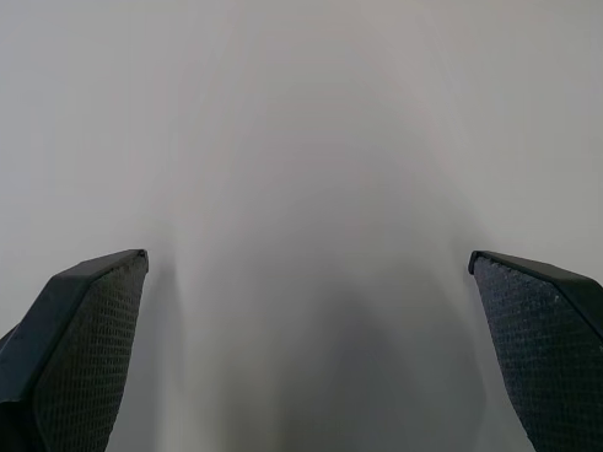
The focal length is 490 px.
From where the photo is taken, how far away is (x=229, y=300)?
11.0 centimetres

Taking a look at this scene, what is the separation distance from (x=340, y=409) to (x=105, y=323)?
1.89 inches

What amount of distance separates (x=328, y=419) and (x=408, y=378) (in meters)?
0.018

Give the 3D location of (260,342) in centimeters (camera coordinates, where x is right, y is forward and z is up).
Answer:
(-0.9, 10.4, -2.5)

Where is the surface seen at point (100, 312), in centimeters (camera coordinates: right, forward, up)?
(-3.1, 7.4, -1.4)

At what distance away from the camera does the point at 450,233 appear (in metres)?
0.121

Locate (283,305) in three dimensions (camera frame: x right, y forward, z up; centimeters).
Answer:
(-0.4, 10.9, -1.8)

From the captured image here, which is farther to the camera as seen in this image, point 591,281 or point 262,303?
point 262,303

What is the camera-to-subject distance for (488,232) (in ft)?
0.398

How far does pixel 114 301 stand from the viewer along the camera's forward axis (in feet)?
0.267

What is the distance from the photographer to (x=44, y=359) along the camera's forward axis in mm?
58

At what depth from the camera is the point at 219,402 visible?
0.096 meters

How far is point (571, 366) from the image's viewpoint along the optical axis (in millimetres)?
71

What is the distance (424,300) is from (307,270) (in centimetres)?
2.7

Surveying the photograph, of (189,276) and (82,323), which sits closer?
(82,323)

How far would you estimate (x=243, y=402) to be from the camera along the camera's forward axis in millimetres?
96

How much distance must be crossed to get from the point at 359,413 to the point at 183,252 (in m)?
0.055

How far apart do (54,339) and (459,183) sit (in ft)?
0.346

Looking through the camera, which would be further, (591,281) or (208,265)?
(208,265)

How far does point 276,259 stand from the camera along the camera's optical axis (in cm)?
11.7

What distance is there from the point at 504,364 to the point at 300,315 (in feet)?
0.136
